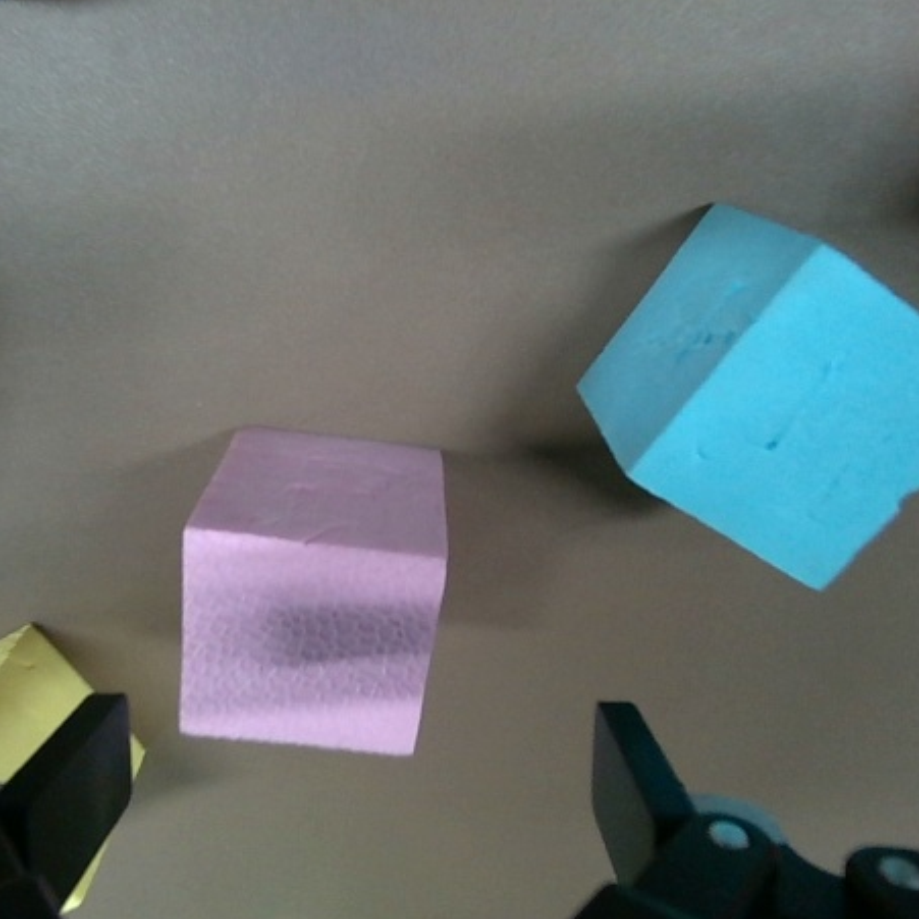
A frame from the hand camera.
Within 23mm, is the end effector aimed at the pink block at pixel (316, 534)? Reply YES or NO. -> NO
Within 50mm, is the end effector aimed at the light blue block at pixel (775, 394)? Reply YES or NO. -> NO
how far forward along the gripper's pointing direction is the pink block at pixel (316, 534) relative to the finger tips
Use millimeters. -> The pink block at pixel (316, 534) is 19mm ahead.
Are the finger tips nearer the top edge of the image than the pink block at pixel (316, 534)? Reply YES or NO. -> NO.
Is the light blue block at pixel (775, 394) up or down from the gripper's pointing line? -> Move up.
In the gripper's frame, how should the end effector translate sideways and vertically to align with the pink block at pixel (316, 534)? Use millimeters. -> Go 11mm left and 40mm up.
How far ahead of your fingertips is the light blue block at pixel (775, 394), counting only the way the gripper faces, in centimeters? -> Something like 0.8cm.
